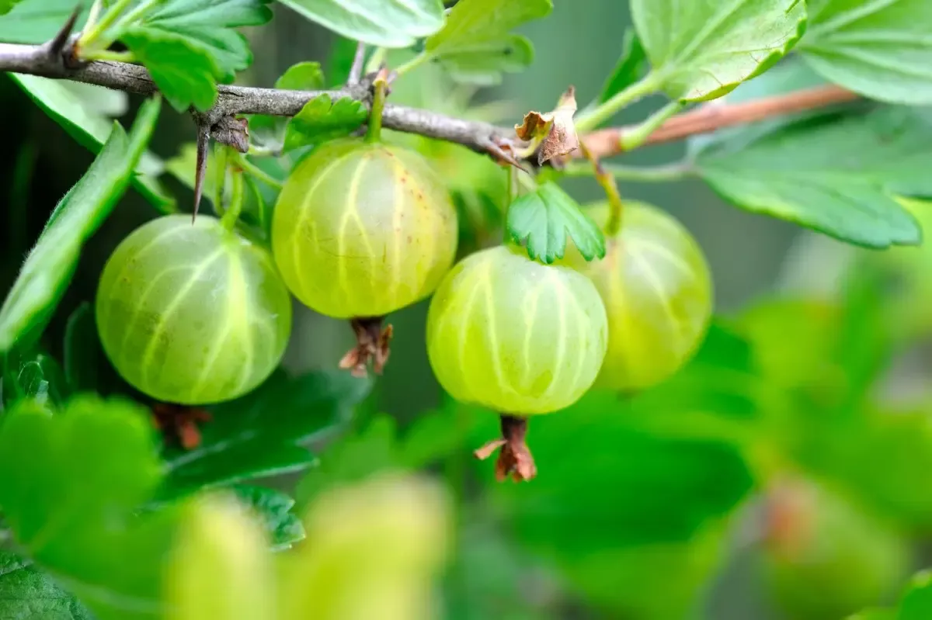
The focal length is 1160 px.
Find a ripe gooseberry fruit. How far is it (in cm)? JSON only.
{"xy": [514, 341], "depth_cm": 11.9}
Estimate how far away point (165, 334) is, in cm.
12.1
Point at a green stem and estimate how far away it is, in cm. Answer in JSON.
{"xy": [633, 171], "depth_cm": 15.7}
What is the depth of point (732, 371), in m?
0.198
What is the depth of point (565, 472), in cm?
19.1
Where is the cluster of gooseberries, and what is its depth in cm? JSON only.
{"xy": [385, 268], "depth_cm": 12.1}
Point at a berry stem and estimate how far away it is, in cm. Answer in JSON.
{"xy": [609, 192], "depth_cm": 13.8}
